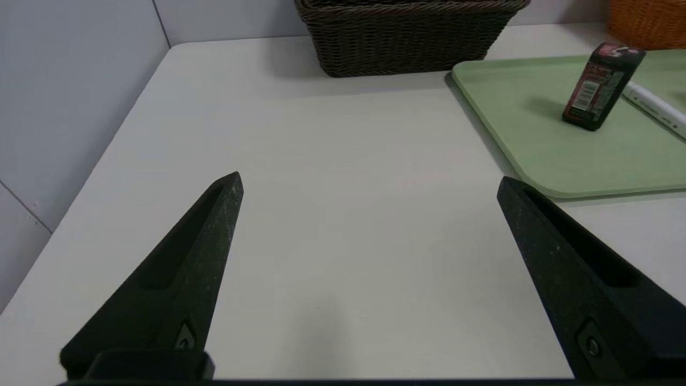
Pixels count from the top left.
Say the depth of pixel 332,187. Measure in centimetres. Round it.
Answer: 33 cm
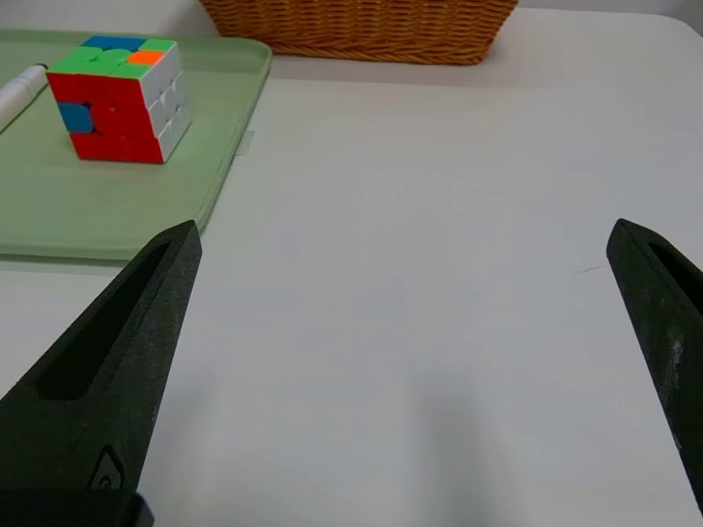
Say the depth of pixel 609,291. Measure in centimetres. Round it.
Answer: 26 cm
